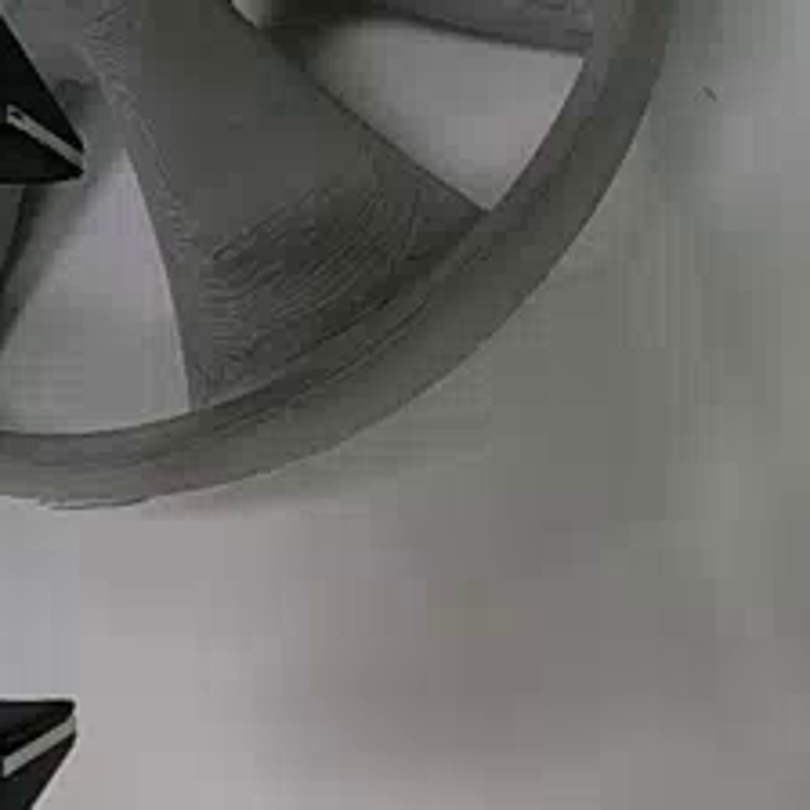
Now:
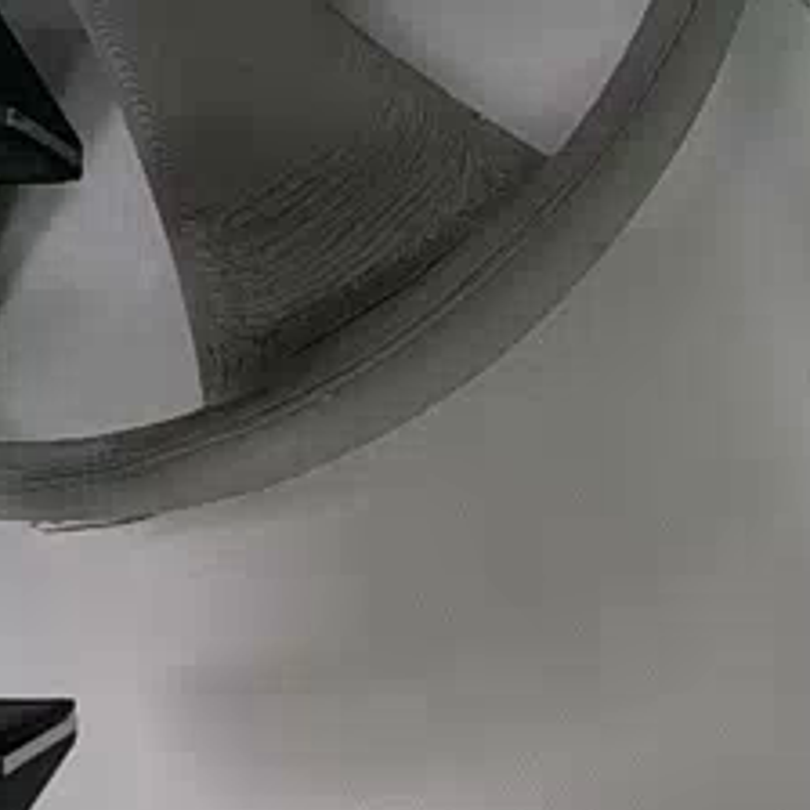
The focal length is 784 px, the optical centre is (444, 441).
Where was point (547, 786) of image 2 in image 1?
[471, 741]
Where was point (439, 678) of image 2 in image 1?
[384, 647]
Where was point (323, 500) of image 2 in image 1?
[292, 493]
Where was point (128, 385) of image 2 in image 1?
[128, 388]
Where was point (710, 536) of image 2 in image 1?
[614, 535]
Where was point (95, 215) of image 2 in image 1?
[105, 237]
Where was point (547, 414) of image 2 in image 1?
[483, 427]
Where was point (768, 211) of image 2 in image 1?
[674, 264]
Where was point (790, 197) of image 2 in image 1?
[692, 253]
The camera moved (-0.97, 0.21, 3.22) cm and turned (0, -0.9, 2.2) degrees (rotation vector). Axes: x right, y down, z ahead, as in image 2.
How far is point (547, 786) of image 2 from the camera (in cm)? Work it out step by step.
In image 1: (471, 741)
Lens distortion: small
Without the rotation = (471, 741) rotated by (0, 0.9, -2.2) degrees = (495, 740)
Shift in x = 495 - 547 = -52 px
Pixels from centre = 495 - 444 = 51 px
Depth = (focal length · move right - pixels from centre · move ahead) / shift = (784 · (-0.97) - 51 · 3.22) / (-52) = (-760.48 - 164.22) / (-52) = -924.7 / (-52) = 17.8 cm
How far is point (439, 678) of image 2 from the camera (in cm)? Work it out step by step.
In image 1: (384, 647)
Lens distortion: small
Without the rotation = (384, 647) rotated by (0, 0.9, -2.2) degrees = (404, 649)
Shift in x = 404 - 439 = -35 px
Pixels from centre = 404 - 444 = -40 px
Depth = (focal length · move right - pixels from centre · move ahead) / shift = (784 · (-0.97) - (-40) · 3.22) / (-35) = (-760.48 - (-128.8)) / (-35) = -631.68 / (-35) = 18.0 cm
